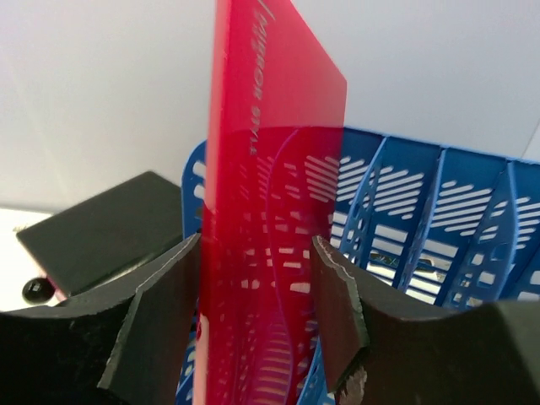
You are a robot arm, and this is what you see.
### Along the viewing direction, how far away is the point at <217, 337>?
0.135 metres

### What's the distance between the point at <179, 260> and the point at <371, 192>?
0.252 metres

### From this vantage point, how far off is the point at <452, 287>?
0.349 metres

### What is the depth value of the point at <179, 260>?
0.112 metres

